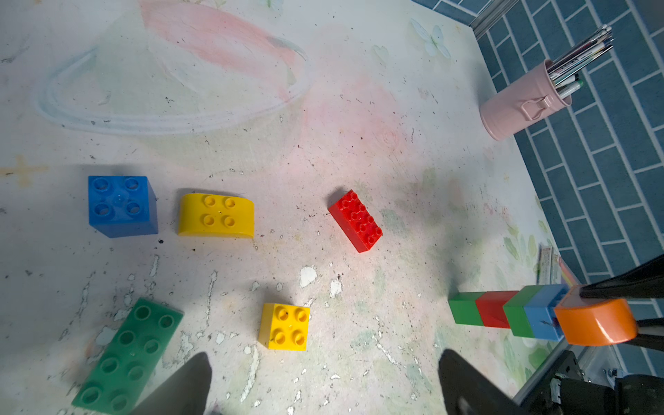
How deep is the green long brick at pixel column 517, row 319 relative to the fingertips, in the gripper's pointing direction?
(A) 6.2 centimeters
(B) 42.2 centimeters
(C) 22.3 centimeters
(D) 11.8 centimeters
D
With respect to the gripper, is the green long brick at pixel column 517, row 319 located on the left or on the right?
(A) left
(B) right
B
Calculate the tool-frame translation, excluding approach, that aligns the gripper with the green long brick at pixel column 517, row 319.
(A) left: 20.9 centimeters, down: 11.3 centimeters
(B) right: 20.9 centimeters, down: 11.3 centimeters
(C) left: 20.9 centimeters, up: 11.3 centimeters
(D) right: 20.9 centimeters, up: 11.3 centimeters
B
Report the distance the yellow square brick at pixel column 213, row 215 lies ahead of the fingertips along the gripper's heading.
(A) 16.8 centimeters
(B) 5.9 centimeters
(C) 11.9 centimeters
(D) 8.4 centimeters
C
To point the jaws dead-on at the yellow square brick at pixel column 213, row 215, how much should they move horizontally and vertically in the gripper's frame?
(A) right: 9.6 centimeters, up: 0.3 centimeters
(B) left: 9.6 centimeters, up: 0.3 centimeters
B
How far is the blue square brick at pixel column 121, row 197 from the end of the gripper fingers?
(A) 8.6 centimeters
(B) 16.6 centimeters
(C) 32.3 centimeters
B
